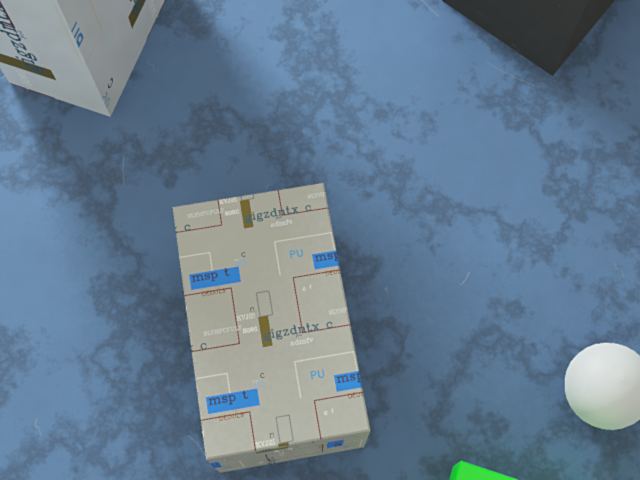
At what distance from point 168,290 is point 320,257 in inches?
4.10

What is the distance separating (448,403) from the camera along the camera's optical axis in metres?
0.496

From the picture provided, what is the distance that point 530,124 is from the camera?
548 millimetres

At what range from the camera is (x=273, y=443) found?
0.426 metres

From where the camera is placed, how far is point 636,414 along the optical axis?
1.515 feet

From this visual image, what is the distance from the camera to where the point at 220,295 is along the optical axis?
0.448 metres

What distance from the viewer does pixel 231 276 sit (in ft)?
1.479

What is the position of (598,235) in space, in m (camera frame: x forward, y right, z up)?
(0.526, 0.153, 0.002)

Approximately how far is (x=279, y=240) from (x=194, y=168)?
105 millimetres

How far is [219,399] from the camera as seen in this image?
0.432 m

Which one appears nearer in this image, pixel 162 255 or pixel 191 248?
pixel 191 248

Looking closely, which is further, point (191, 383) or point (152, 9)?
point (152, 9)

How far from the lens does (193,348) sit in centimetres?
44.0

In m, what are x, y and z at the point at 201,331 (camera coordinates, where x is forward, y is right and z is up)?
(0.442, -0.055, -0.042)

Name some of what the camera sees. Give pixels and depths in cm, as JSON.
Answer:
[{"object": "box", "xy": [269, 329], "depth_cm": 44.3}]

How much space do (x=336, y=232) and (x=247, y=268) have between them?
0.088m

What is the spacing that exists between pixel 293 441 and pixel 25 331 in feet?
0.562

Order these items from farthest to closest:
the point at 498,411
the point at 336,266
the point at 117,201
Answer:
the point at 117,201 → the point at 498,411 → the point at 336,266
